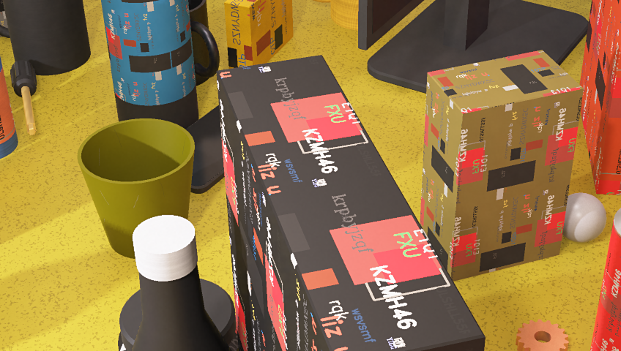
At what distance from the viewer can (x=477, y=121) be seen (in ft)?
2.493

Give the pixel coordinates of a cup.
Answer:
(137, 161)

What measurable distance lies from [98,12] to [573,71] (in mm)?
525

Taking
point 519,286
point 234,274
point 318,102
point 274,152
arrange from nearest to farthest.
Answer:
point 274,152 → point 318,102 → point 234,274 → point 519,286

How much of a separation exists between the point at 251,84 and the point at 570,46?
68.7 cm

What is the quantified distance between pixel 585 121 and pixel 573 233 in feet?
0.587

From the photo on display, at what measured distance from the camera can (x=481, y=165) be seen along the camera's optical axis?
0.785 meters

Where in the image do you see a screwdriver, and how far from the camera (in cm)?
[25,89], 106.1 cm

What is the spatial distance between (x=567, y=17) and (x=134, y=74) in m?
0.485

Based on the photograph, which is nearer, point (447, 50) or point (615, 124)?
point (615, 124)

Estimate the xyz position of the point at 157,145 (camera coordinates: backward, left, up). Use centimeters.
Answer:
(-89.1, 12.5, 2.5)

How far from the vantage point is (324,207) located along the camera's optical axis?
1.416 ft

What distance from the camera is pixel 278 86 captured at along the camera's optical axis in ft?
1.667

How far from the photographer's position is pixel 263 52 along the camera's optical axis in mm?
1112

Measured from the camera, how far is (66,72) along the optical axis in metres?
1.118

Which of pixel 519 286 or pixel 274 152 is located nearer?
pixel 274 152

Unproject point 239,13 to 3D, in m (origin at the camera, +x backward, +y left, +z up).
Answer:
(-1.068, 0.069, 0.159)

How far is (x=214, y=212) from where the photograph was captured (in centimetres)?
92.1

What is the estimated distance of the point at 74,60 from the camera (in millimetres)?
1118
